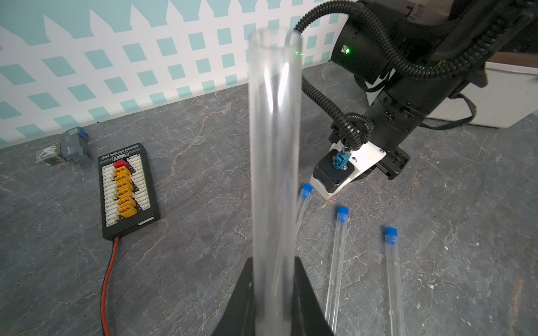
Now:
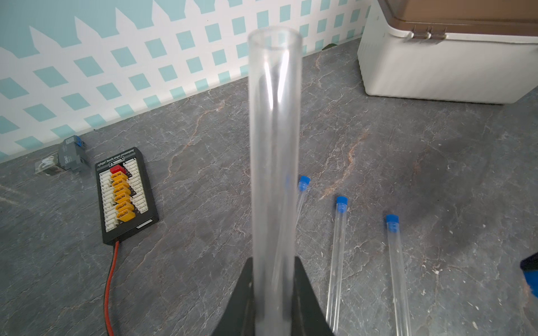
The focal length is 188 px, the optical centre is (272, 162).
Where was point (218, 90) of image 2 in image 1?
[225, 93]
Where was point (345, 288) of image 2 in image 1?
[343, 298]
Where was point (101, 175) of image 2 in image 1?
[103, 168]
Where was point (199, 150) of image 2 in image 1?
[203, 150]
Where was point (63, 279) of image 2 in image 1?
[58, 273]
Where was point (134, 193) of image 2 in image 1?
[136, 189]
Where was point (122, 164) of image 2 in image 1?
[125, 159]
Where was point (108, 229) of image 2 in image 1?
[108, 224]
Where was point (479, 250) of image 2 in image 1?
[473, 268]
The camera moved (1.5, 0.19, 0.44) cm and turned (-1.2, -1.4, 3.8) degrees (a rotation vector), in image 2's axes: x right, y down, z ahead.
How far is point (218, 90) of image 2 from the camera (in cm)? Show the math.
Same point in image 1: (225, 93)
Lens distortion: small
With the camera's turn undone = (225, 93) rotated by (1.2, 1.4, -3.8) degrees = (225, 92)
Parallax in x = 225 - 218 = 7 px, too small to triangulate
Estimated depth ≈ 44.4 cm
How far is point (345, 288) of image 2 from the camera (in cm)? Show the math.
Same point in image 1: (343, 298)
Lens distortion: small, but non-square pixels can throw off triangulation
Estimated depth ≈ 23.8 cm
